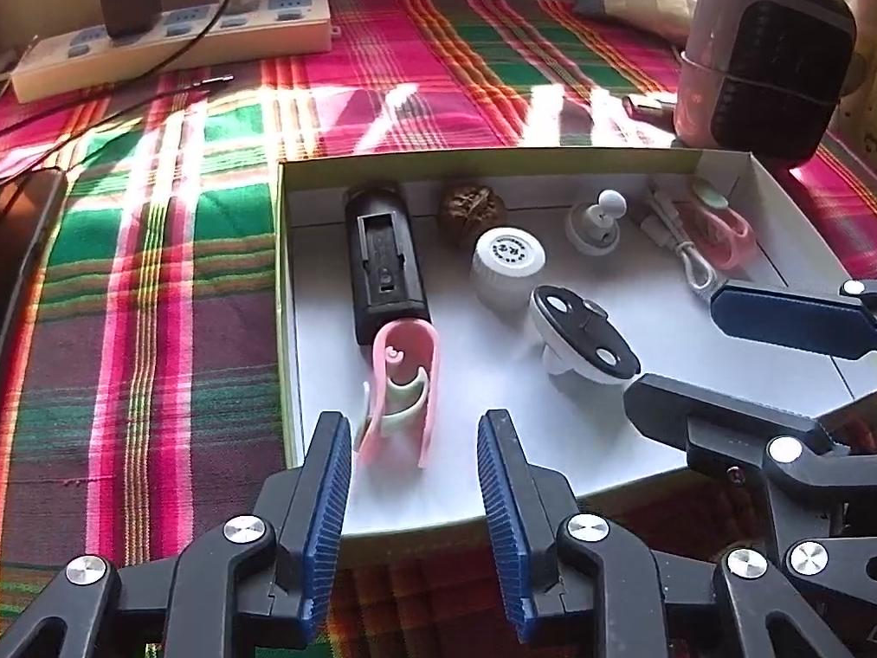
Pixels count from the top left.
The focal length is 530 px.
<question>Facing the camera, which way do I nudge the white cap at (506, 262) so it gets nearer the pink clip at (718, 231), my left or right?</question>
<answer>Left.</answer>
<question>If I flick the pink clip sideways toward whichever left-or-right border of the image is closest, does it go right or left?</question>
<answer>Right.</answer>
